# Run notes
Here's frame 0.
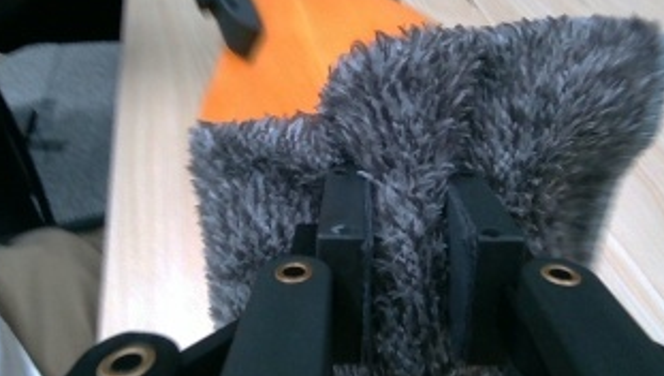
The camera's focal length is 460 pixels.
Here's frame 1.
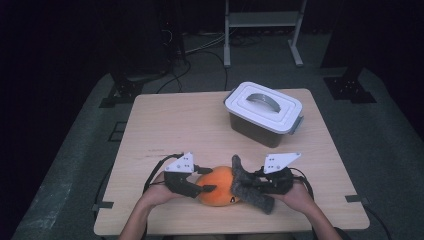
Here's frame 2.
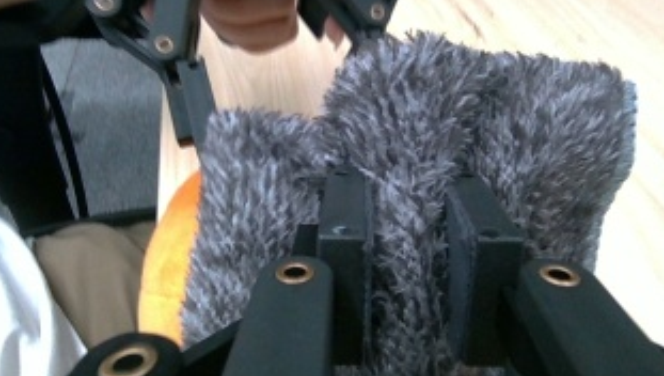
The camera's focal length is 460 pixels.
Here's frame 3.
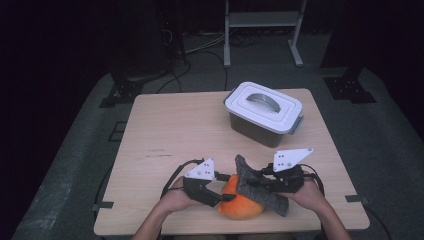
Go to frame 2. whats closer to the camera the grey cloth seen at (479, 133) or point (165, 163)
The grey cloth seen at (479, 133).
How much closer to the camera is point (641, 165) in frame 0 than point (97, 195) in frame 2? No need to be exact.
38 in.
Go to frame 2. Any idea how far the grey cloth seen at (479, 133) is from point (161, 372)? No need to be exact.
Around 3 in.
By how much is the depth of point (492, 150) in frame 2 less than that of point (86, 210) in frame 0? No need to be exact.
42 in.
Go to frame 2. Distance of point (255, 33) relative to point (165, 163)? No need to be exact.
Around 5 in.
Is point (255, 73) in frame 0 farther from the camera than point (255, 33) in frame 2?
No.
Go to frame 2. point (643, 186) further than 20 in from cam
No.
